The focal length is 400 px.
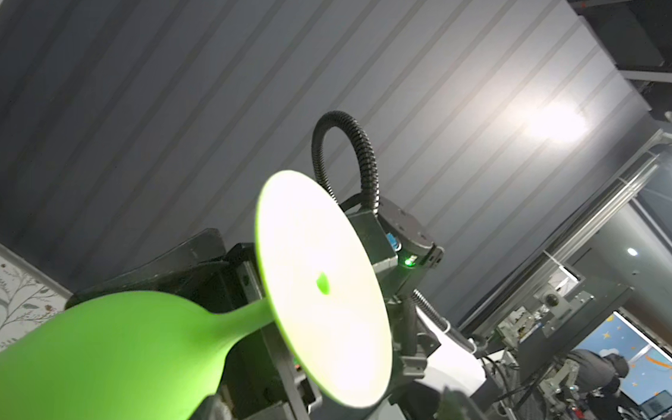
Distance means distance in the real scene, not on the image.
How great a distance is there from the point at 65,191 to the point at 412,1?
0.678 meters

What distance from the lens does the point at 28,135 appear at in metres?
0.671

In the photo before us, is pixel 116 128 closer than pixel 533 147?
Yes

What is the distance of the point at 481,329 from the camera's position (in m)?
0.845

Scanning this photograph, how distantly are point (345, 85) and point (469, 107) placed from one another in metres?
0.226

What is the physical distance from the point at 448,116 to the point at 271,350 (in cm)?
59.2

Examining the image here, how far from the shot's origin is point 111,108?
0.666m

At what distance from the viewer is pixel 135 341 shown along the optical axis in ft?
0.486

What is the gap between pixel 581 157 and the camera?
2.485ft

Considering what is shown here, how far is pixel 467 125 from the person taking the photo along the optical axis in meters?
0.720

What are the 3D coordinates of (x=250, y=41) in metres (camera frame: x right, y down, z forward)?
(-0.142, -0.262, 0.646)

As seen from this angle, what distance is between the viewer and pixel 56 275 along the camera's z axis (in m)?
0.759

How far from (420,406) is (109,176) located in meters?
0.614

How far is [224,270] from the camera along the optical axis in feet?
0.818

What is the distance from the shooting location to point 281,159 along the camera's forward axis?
28.14 inches

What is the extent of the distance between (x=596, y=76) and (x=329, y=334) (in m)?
0.791

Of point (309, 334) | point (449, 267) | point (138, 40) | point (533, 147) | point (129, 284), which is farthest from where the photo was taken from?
point (449, 267)

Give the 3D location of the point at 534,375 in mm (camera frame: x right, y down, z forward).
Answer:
(334, 258, 694)

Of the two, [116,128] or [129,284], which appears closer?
[129,284]

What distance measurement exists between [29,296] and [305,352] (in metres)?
0.735

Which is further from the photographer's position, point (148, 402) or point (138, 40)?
point (138, 40)

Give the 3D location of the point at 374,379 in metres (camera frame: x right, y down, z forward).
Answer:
(0.012, 0.050, 0.131)

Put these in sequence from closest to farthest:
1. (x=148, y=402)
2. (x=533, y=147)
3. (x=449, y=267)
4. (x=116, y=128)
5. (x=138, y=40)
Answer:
(x=148, y=402)
(x=138, y=40)
(x=116, y=128)
(x=533, y=147)
(x=449, y=267)
